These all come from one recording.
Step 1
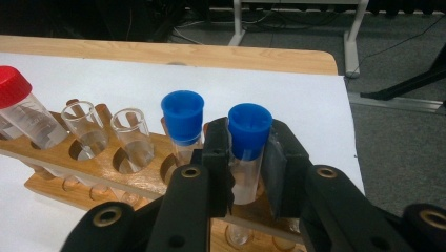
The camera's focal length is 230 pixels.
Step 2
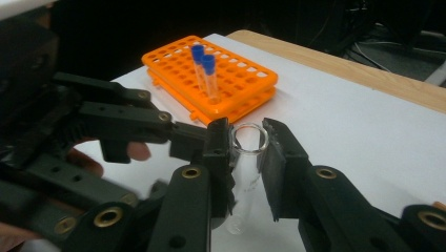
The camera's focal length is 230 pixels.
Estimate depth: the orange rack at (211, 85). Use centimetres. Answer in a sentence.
Measured from the camera, the orange rack at (211, 85) is 28.0 cm away.
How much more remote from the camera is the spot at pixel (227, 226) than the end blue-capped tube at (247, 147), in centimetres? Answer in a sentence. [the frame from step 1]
Compared with the end blue-capped tube at (247, 147), the spot at pixel (227, 226) is farther from the lens by 7.7 cm.
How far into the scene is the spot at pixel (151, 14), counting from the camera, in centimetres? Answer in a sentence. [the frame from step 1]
The distance from the camera to the spot at pixel (151, 14) is 155.2 cm.
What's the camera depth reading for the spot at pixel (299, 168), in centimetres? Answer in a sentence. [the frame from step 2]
As far as I can tell, the spot at pixel (299, 168) is 7.3 cm from the camera.
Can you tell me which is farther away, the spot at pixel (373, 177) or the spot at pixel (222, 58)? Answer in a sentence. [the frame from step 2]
Of the two, the spot at pixel (373, 177) and the spot at pixel (222, 58), the farther is the spot at pixel (222, 58).
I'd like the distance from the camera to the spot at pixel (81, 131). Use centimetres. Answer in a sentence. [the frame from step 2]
The range from the camera to the spot at pixel (81, 131) is 12.6 cm.
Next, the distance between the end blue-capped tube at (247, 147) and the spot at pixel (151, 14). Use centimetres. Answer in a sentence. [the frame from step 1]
A straight line from the end blue-capped tube at (247, 147) to the spot at pixel (151, 14) would be 173.1 cm long.
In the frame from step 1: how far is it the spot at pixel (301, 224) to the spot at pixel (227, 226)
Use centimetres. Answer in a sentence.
The estimated distance from the spot at pixel (227, 226) to the spot at pixel (301, 224) is 9.7 cm.
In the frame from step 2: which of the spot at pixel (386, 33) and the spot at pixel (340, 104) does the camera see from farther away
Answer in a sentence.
Out of the spot at pixel (386, 33) and the spot at pixel (340, 104), the one further from the camera is the spot at pixel (386, 33).
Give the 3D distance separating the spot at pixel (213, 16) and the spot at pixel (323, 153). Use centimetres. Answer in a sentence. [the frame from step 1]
The spot at pixel (213, 16) and the spot at pixel (323, 153) are 199.9 cm apart.
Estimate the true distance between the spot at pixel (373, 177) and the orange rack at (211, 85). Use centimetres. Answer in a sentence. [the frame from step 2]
As the crow flies, the spot at pixel (373, 177) to the orange rack at (211, 85) is 21.1 cm.
